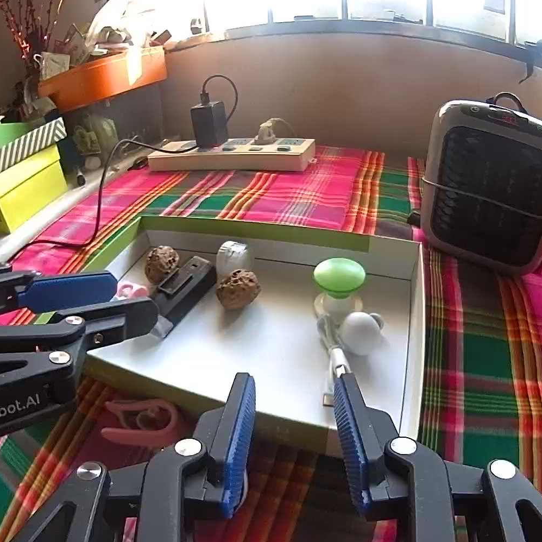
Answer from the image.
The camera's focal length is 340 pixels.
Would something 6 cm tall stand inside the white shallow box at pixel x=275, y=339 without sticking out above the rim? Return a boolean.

False

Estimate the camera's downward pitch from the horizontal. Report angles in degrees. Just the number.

38

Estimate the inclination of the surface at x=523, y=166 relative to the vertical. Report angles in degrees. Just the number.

6

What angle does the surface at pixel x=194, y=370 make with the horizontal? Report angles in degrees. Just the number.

1

